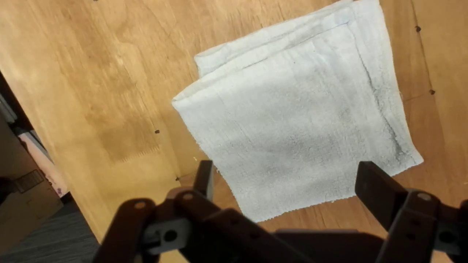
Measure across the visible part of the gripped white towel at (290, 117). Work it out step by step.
True span ≈ 22.0 cm
Opposite edges: (202, 149), (396, 80)
Apparent span = √((396 − 202)² + (149 − 80)²) = 206 px
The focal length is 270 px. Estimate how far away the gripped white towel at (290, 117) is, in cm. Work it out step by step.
Distance from the camera = focal length × true span / apparent span = 270 × 22.0 / 206 = 28.8 cm
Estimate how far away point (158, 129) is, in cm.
32.1
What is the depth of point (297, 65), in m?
0.277
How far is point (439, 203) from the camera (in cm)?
11.3
